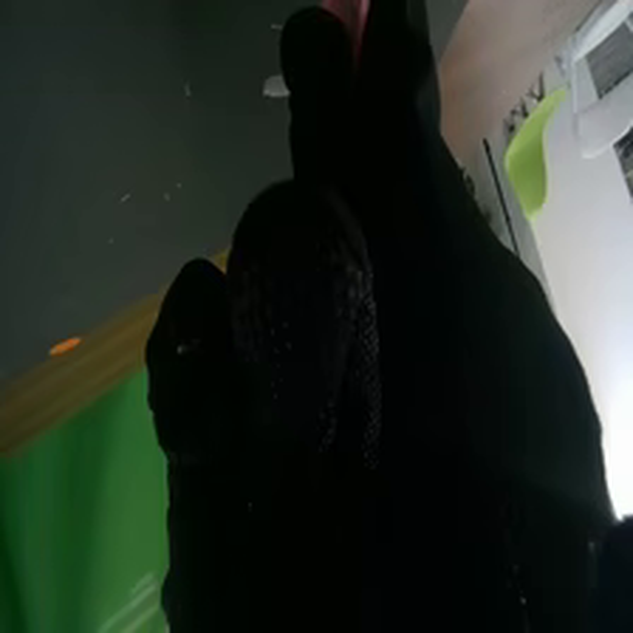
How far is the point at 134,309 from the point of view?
9.82 inches

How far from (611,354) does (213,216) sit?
3.17m

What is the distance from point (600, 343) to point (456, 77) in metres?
2.96

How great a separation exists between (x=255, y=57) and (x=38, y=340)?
18.3 centimetres

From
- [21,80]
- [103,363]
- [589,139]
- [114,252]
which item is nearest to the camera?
[21,80]

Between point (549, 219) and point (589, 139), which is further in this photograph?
point (549, 219)

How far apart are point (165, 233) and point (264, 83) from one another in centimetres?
9.0

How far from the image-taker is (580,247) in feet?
8.09

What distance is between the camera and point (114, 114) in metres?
0.13

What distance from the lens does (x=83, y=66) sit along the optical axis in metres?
0.11

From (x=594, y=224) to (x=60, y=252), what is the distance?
127.80 inches

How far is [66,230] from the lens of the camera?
0.16 m

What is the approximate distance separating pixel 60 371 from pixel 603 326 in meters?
3.22

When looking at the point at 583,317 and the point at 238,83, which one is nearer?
the point at 238,83

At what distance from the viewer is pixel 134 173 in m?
0.16

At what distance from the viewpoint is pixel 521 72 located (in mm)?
350

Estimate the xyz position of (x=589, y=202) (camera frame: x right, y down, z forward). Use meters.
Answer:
(2.099, -0.493, 2.464)

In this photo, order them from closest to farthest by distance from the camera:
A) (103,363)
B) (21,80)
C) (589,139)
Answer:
(21,80) → (103,363) → (589,139)

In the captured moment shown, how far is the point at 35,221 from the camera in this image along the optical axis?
145mm

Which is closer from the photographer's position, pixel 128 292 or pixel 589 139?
pixel 128 292

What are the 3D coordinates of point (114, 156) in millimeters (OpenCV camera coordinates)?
(-93, -40, 143)

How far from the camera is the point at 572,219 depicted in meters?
2.48

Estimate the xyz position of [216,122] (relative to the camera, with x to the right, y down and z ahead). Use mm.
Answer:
(-53, -55, 163)
